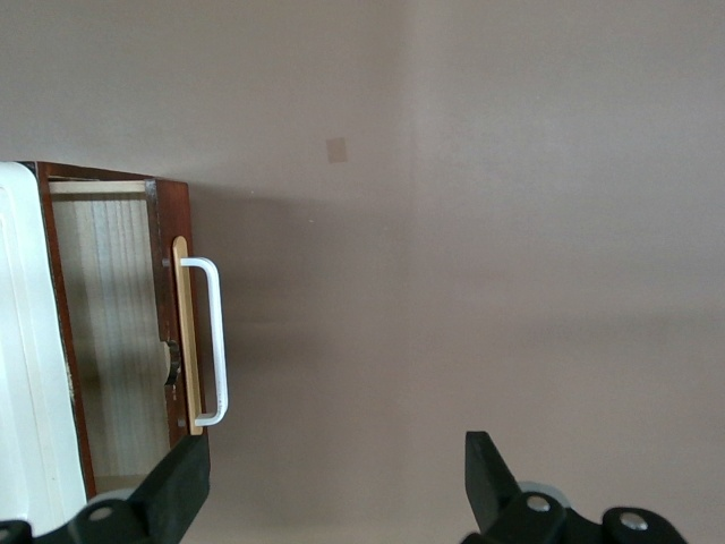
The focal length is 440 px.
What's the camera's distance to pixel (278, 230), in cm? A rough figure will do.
Estimated at 57 cm.

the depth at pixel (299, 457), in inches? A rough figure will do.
The camera is 25 in from pixel (299, 457).

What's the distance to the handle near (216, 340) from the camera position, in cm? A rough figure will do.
Somewhere near 43 cm.

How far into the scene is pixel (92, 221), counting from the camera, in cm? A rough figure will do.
Somewhere near 40 cm.

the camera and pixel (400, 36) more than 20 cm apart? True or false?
True

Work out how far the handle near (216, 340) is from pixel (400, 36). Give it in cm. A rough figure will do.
Just about 41 cm.

